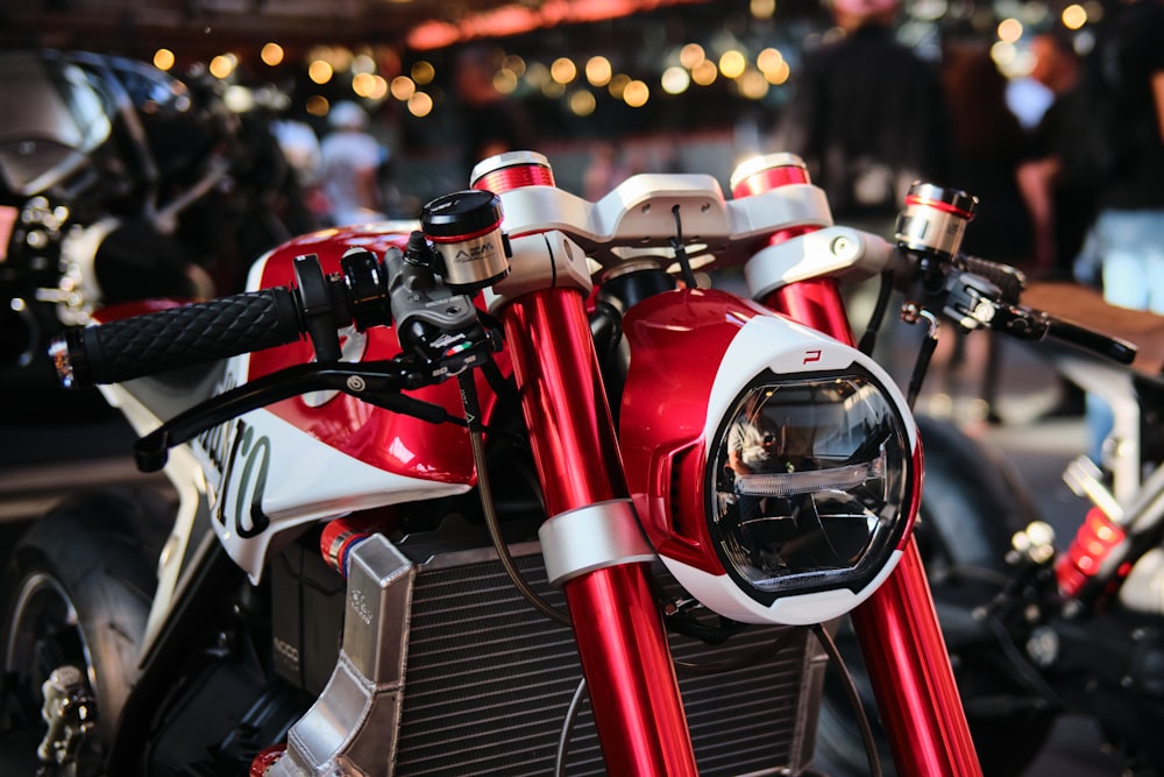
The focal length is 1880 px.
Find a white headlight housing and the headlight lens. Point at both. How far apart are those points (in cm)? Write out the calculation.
White headlight housing: at (765, 458), depth: about 109.8 cm
Headlight lens: at (807, 482), depth: about 110.1 cm
Gap in the image plane: about 2.9 cm
Depth gap = 110.1 - 109.8 = 0.3 cm
Distance = sqrt(gap in the image plane^2 + depth gap^2) = sqrt(2.9^2 + 0.3^2) = 2.9 cm
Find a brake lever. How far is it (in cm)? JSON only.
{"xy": [1020, 318], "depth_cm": 128.0}
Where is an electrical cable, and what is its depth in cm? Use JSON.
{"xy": [489, 503], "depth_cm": 116.6}
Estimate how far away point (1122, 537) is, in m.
1.87
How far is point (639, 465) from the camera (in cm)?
111.0
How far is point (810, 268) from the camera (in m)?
1.25
